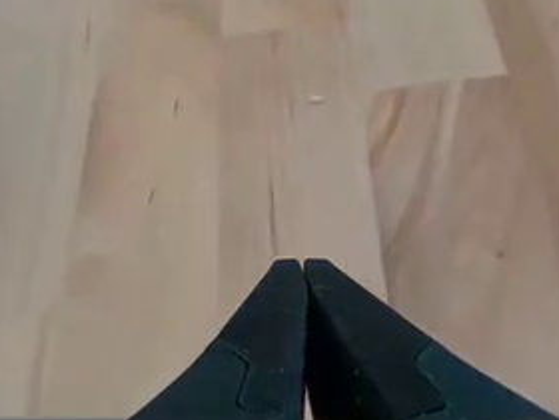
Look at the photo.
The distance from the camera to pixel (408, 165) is 19.3 cm.
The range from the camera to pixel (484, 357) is 16.2 cm.
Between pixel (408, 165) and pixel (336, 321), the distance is 11.6 cm.
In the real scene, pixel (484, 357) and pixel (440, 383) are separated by 10.3 cm, point to point.
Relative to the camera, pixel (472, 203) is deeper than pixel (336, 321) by 10.0 cm.
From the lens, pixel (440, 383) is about 6.7 cm away.
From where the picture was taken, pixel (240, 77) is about 22.0 cm away.
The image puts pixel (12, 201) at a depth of 20.8 cm.
